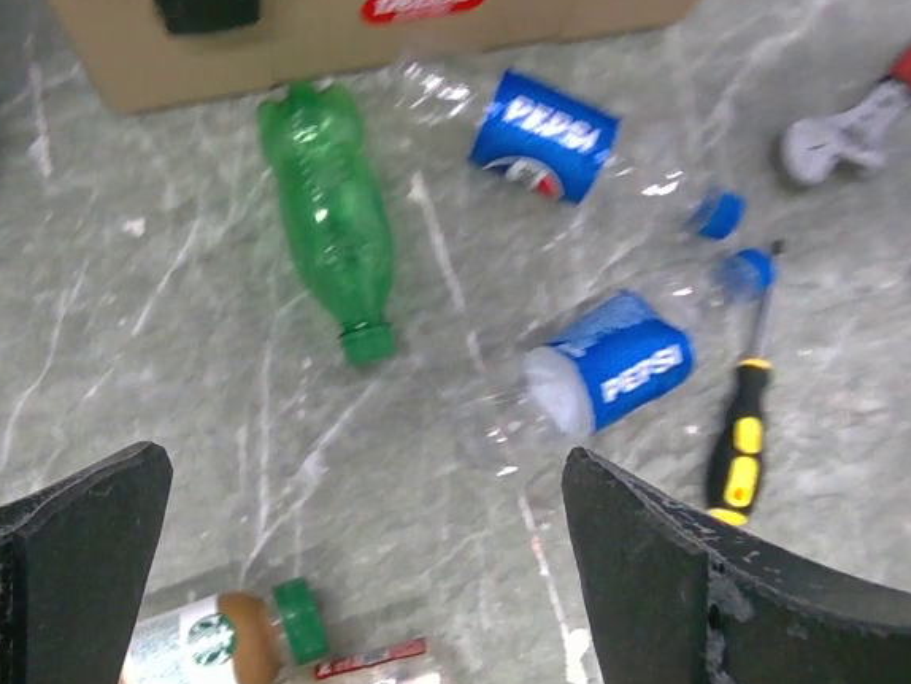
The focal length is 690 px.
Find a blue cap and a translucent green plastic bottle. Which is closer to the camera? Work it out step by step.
Blue cap: pixel (718, 215), depth: about 42.5 cm
Translucent green plastic bottle: pixel (311, 130), depth: about 37.6 cm
Compare the depths: 37.6 < 42.5
Answer: translucent green plastic bottle
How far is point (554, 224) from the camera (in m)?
0.446
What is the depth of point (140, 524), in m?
0.133
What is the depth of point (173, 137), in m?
0.436
